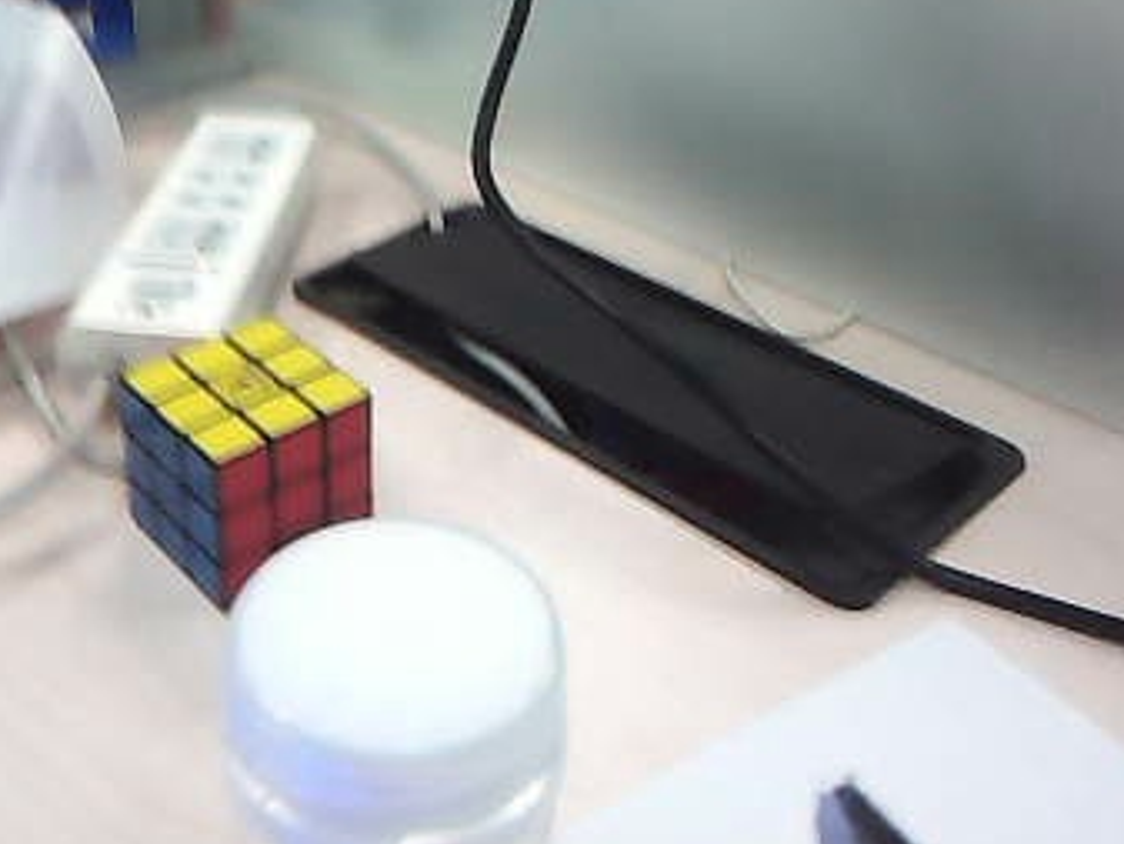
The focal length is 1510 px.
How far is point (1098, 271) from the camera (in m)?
0.527
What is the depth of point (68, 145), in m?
0.617
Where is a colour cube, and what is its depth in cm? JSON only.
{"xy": [245, 428], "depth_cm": 44.6}
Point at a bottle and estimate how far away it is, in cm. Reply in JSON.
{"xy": [395, 652], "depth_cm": 17.1}
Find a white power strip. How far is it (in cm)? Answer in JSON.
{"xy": [195, 268], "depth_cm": 56.1}
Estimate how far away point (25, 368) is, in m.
0.558
